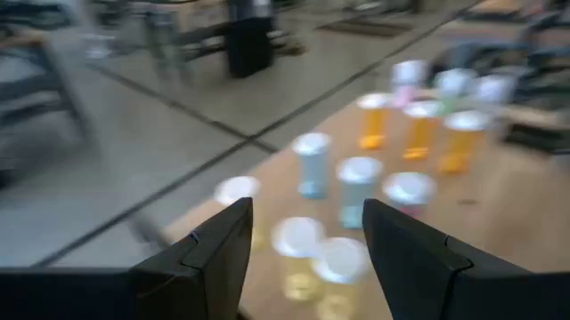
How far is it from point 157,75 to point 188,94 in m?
0.82

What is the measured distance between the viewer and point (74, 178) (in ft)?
6.53

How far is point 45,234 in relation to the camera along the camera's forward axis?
1.60 meters

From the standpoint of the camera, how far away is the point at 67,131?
98.94 inches

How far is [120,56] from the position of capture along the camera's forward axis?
13.688 feet

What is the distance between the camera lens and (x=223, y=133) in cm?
232.7

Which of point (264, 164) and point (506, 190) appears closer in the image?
point (264, 164)

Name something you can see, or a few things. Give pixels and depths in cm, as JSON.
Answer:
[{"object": "yellow bottles", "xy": [298, 258], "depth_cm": 17.9}]

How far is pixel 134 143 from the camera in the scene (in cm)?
230.2

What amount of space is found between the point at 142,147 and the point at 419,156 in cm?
231.4

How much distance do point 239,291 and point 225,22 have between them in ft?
11.50

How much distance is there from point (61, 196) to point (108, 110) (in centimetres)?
124.4

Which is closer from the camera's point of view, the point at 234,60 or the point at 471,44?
the point at 471,44

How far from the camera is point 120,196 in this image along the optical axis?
1815mm

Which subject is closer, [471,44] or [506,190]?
[506,190]

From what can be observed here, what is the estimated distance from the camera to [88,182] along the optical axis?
6.376 ft

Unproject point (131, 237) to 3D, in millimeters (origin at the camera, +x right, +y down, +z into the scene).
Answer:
(-839, 408, 1547)

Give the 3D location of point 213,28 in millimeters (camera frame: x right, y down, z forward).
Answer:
(-819, -1501, 3199)
